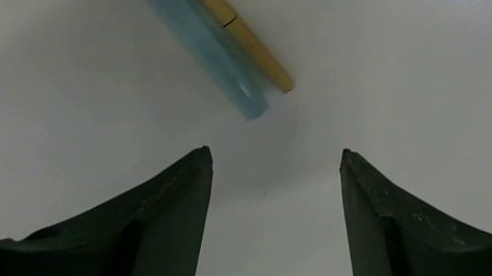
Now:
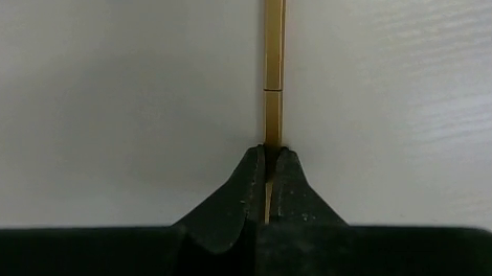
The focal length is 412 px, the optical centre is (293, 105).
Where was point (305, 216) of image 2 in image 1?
on the gripper
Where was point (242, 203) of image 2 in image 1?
on the gripper
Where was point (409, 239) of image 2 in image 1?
on the gripper
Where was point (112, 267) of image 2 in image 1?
on the gripper
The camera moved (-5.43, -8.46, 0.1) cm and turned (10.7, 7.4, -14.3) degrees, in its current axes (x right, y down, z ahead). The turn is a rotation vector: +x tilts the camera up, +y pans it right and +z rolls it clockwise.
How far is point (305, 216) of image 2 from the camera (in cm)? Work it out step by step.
Same point in image 1: it moves with the camera, so can't triangulate
Depth ~ 8.5 cm
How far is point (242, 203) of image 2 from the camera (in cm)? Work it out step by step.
Same point in image 1: it moves with the camera, so can't triangulate
Depth ~ 9.4 cm
